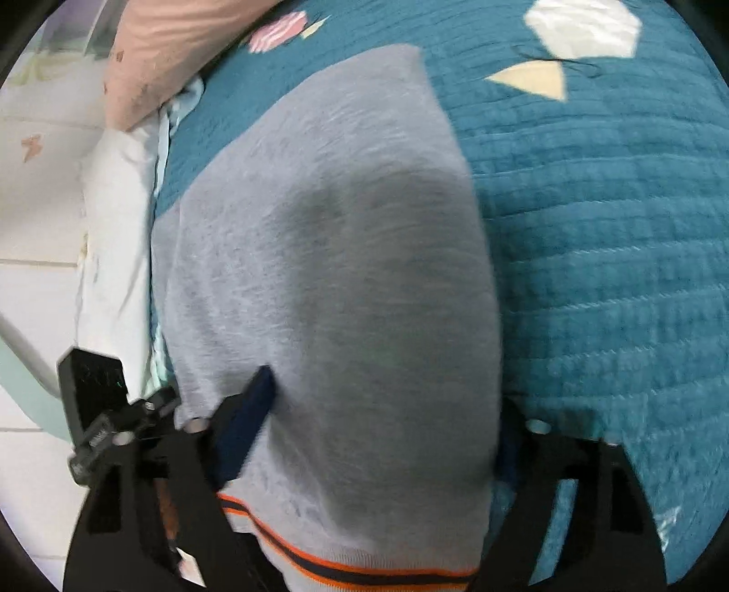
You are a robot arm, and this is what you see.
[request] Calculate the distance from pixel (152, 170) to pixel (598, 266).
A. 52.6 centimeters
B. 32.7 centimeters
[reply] A
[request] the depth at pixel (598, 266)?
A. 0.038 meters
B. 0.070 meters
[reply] B
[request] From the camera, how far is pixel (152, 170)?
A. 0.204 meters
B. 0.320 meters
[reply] B
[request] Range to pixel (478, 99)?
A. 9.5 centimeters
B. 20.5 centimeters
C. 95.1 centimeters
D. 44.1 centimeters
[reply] A
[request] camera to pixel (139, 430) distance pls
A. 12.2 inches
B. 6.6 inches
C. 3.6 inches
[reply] B
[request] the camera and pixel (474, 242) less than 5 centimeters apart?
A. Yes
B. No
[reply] B
